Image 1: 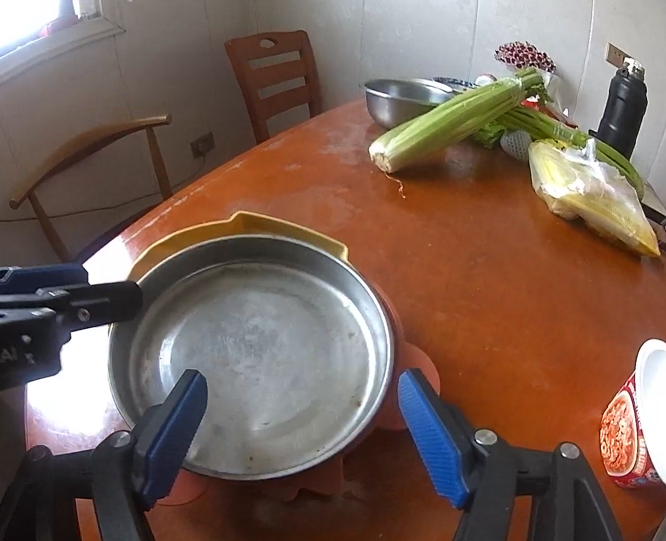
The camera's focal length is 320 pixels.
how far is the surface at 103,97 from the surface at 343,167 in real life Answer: The distance is about 811 millimeters.
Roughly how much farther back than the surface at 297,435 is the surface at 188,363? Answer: By about 21 millimeters.
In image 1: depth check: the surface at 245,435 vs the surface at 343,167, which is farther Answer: The surface at 343,167 is the farther one.
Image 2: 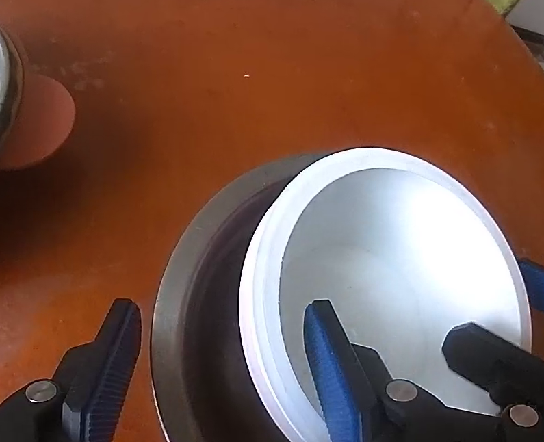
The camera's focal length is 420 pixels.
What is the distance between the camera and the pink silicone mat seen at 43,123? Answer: 145 millimeters or so.
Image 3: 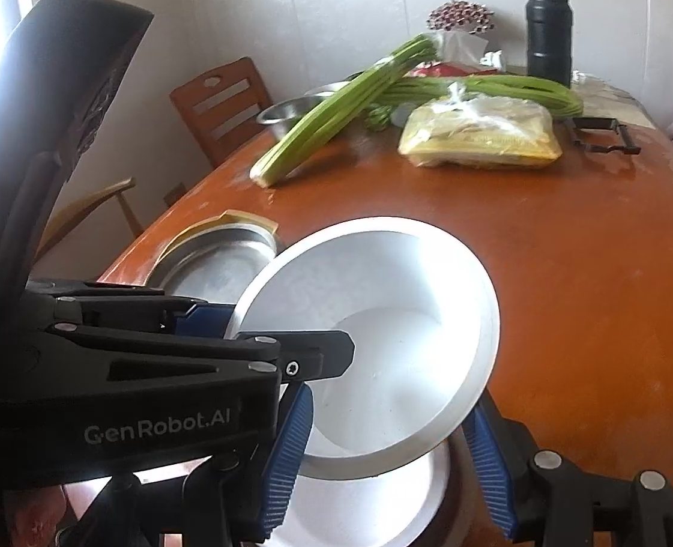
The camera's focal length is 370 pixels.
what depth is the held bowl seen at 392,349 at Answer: Around 164 millimeters.
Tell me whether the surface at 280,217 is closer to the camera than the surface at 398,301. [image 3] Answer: no
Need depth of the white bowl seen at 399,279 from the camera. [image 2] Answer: Approximately 162 millimeters.
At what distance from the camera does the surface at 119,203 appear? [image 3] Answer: Roughly 966 millimeters from the viewpoint.
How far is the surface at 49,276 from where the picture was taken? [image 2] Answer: Estimated at 147 millimeters.
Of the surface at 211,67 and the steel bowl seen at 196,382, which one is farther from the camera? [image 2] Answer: The surface at 211,67, by depth.
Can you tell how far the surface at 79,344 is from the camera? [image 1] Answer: 173 millimeters from the camera.
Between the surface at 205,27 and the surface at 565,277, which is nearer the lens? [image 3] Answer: I'd say the surface at 565,277.
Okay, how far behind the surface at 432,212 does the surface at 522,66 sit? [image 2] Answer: It's 225 millimeters deeper.
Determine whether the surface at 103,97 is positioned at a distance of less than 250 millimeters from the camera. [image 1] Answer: no
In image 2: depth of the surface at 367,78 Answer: 263 millimeters, roughly.
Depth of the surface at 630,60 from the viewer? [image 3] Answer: Estimated at 732 millimeters.
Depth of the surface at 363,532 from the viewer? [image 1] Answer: The surface at 363,532 sits about 112 millimeters away.
